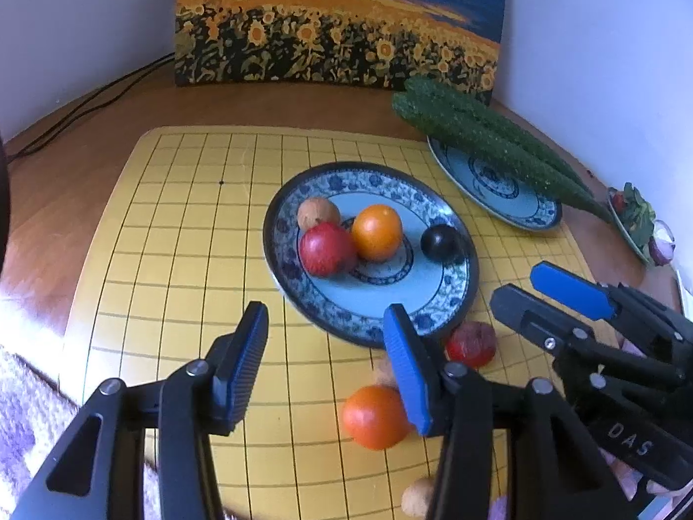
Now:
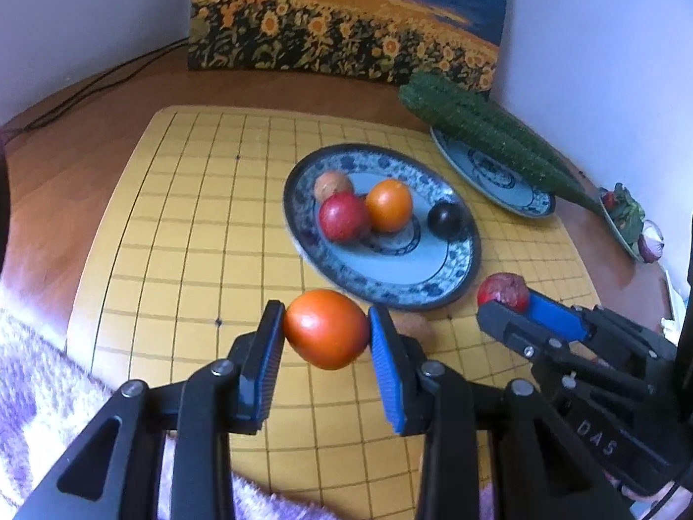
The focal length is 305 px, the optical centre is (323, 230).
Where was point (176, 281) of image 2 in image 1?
[158, 319]
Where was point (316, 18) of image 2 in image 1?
[305, 24]
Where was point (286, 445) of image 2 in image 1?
[266, 482]
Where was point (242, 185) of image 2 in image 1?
[225, 213]
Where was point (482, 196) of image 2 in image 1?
[482, 209]
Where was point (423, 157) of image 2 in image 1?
[419, 170]
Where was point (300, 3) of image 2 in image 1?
[287, 10]
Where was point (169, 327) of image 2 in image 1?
[152, 366]
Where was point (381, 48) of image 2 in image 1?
[375, 52]
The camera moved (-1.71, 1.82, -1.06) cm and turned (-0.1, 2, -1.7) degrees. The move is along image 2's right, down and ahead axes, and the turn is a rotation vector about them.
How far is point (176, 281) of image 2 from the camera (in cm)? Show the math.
Match in image 1: (158, 319)
Lens distortion: too large to triangulate
Depth: about 15.7 cm
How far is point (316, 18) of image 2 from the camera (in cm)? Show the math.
Match in image 1: (305, 24)
Lens distortion: too large to triangulate
Depth: about 32.4 cm
